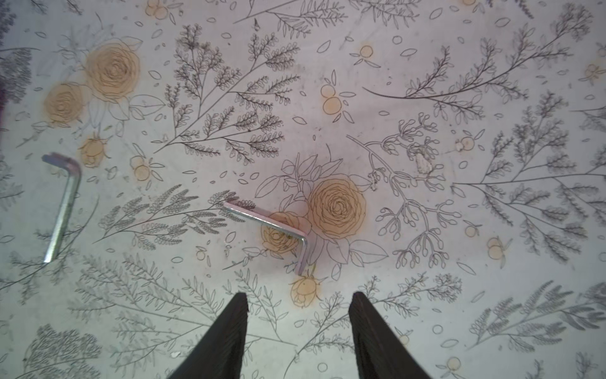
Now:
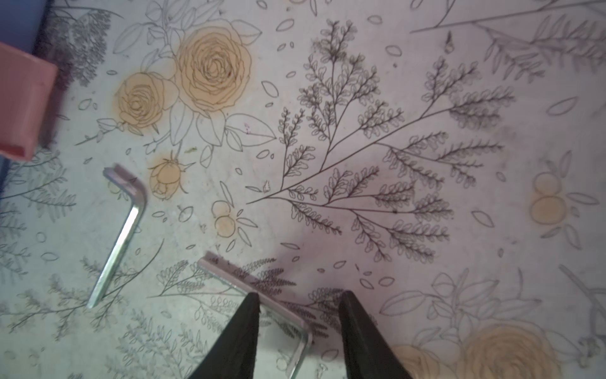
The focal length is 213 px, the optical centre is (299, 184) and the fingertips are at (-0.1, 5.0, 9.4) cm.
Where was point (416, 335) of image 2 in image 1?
[280, 204]
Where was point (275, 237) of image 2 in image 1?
[178, 169]
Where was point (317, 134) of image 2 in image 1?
[191, 95]
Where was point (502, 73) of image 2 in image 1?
[289, 35]
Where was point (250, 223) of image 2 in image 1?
[158, 165]
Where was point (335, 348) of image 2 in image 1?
[233, 231]
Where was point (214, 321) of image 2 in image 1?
[147, 242]
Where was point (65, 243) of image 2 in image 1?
[19, 224]
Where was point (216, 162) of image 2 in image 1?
[128, 131]
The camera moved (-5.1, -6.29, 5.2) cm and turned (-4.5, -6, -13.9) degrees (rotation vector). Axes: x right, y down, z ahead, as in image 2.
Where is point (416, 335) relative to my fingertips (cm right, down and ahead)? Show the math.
Match in image 1: (280, 204)
Lens distortion: small
Without the rotation = (280, 204) rotated by (4.5, 6, 13.9) degrees = (300, 185)
Disparity in y = 185 − 335 = -150 px
Pixels from centre = 185 − 184 = 1 px
Depth = (focal length × move down − pixels from centre × move ahead) ÷ disparity = (213 × (-6.29) − 1 × 5.2) ÷ (-150) = (-1339.77 − 5.2) ÷ (-150) = -1344.97 ÷ (-150) = 9.0 cm
Right of the camera ≈ 5.0 cm
Down from the camera ≈ 6.0 cm
From the fingertips = (right, down, depth) − fingertips = (5.0, 6.0, 9.0) − (-0.1, 5.0, 9.4) = (5.1, 1.0, -0.4) cm
If I closed now, would that point be between the fingertips? no
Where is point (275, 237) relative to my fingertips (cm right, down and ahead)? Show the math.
Match in image 1: (178, 169)
Lens distortion: small
Without the rotation = (178, 169) rotated by (4.5, 6, 13.9) degrees = (213, 128)
Disparity in y = 128 − 237 = -109 px
Pixels from centre = 128 − 184 = -56 px
Depth = (focal length × move down − pixels from centre × move ahead) ÷ disparity = (213 × (-6.29) − (-56) × 5.2) ÷ (-109) = (-1339.77 − (-291.2)) ÷ (-109) = -1048.57 ÷ (-109) = 9.6 cm
Right of the camera ≈ -1.1 cm
Down from the camera ≈ 2.2 cm
From the fingertips = (right, down, depth) − fingertips = (-1.1, 2.2, 9.6) − (-0.1, 5.0, 9.4) = (-1.0, -2.8, 0.2) cm
If I closed now, would that point be between the fingertips? no
